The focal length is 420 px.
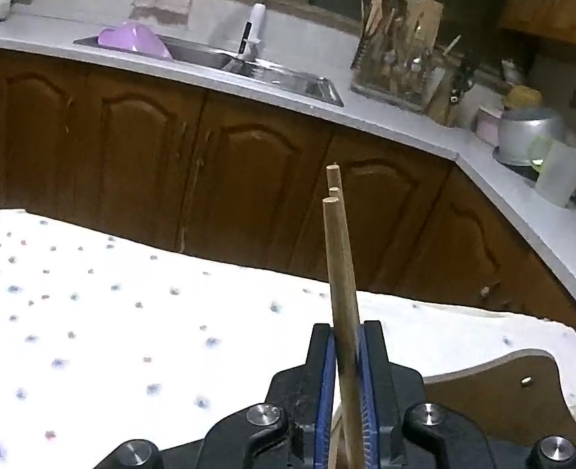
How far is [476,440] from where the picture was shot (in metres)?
0.066

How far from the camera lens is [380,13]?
126.1cm

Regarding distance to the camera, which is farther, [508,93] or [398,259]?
[508,93]

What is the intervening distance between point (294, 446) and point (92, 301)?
1.061ft

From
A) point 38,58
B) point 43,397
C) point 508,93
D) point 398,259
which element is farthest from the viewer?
point 508,93

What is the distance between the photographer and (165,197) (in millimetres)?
1173

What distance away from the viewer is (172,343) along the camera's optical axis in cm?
33.5

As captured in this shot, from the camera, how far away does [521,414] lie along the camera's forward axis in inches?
6.29

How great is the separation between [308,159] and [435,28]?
2.526 ft

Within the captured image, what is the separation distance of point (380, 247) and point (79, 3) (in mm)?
1483

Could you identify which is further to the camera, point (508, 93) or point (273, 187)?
point (508, 93)

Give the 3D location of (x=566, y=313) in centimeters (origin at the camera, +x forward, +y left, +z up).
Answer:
(58.2, -46.0, -13.7)

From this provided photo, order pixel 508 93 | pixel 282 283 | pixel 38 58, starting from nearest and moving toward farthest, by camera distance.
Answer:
pixel 282 283 → pixel 38 58 → pixel 508 93

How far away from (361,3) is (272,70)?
1.716 ft

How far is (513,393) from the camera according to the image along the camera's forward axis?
156 millimetres

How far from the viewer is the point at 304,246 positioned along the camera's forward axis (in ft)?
4.126

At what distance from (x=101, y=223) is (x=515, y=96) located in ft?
4.976

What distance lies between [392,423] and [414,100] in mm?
1509

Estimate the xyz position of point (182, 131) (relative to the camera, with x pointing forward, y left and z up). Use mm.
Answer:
(1080, 286, 270)

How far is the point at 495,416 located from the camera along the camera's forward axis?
0.162 meters

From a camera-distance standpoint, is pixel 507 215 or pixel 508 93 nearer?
pixel 507 215

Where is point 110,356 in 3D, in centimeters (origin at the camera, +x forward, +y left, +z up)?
(30.5, 14.3, -9.6)

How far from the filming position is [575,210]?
3.279ft
